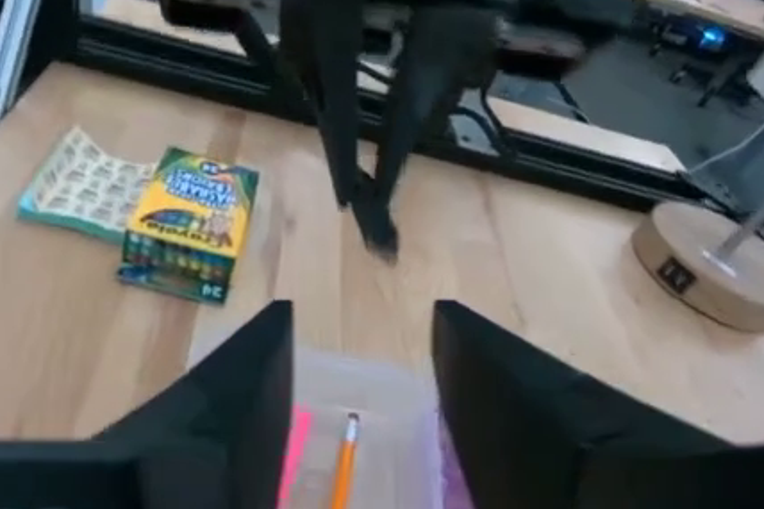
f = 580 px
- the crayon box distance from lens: 37.5 cm
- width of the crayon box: 7.4 cm
